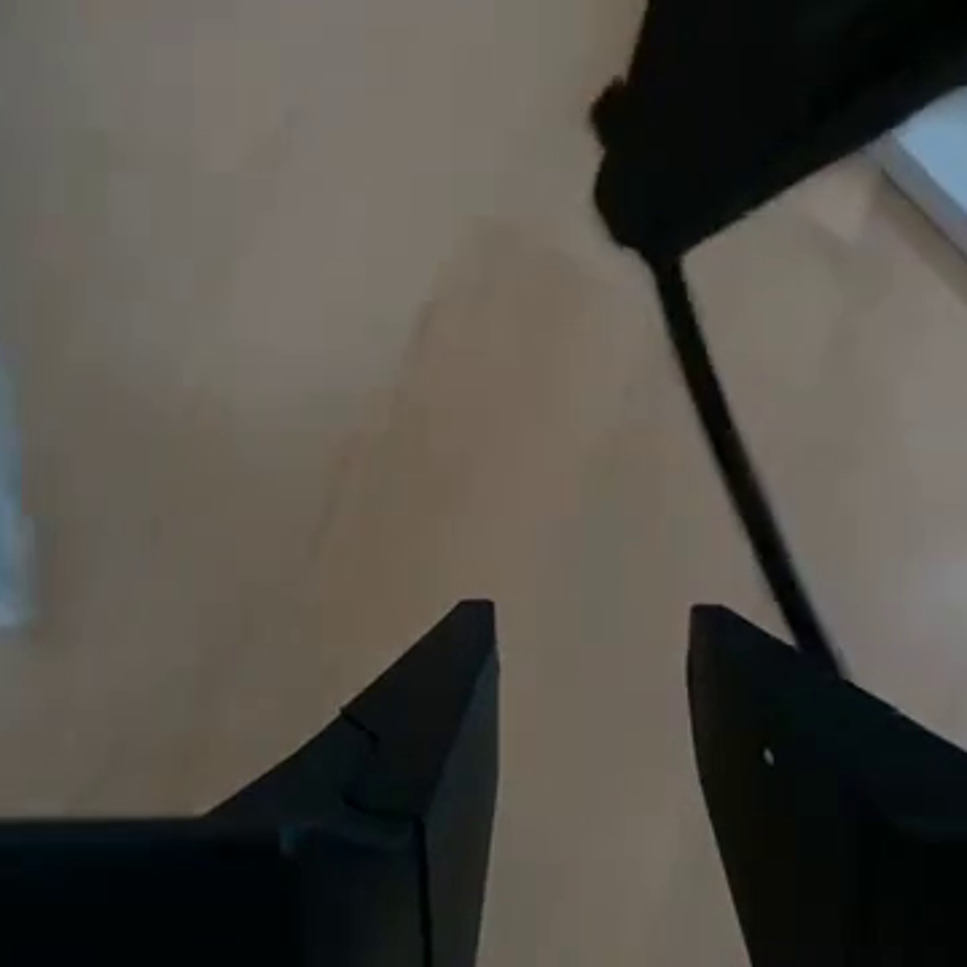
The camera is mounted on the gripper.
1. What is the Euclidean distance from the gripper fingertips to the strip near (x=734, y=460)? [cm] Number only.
9.8
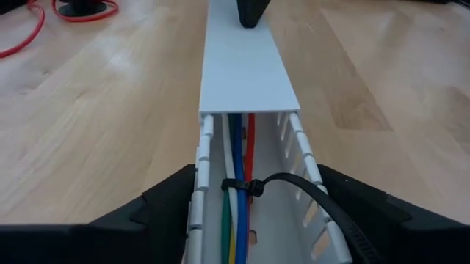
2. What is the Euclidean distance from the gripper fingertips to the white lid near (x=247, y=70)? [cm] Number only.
6.6
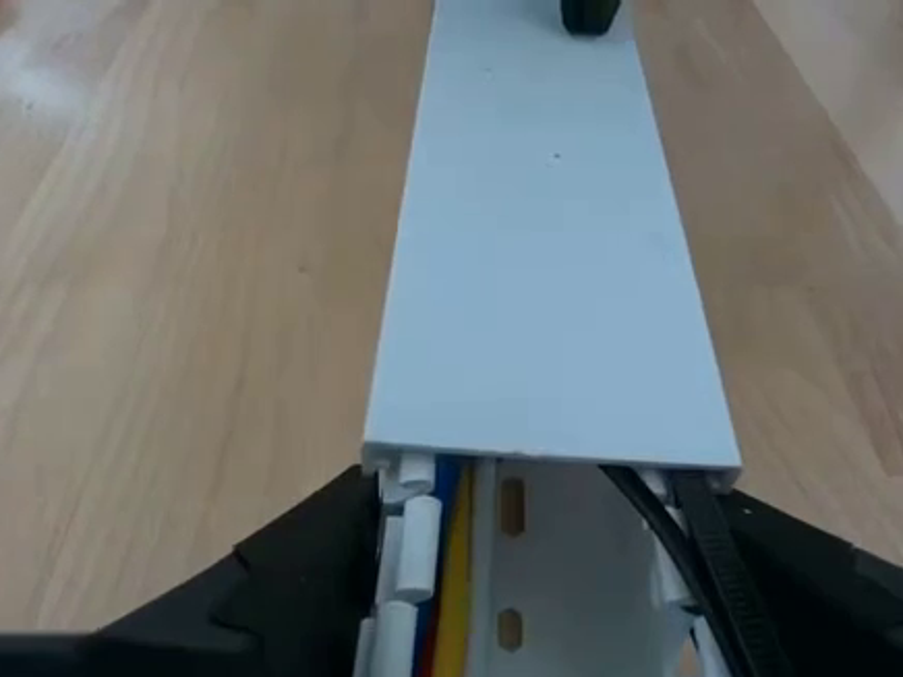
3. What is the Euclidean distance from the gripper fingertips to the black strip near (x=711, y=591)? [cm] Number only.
3.5
